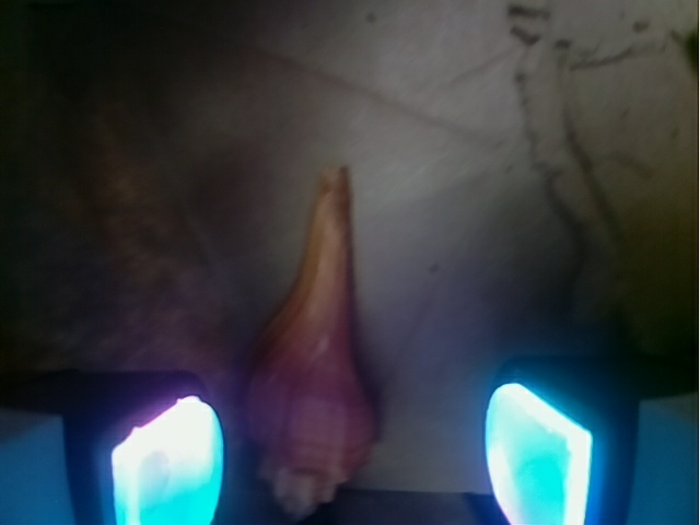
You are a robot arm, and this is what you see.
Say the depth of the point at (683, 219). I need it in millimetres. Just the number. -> 72
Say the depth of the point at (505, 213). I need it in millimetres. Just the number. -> 79
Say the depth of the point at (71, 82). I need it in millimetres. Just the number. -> 88
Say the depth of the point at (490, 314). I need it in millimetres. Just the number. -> 85
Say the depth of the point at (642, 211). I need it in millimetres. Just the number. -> 74
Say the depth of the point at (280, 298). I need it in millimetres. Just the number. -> 95
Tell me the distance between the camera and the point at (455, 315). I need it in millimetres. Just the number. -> 87
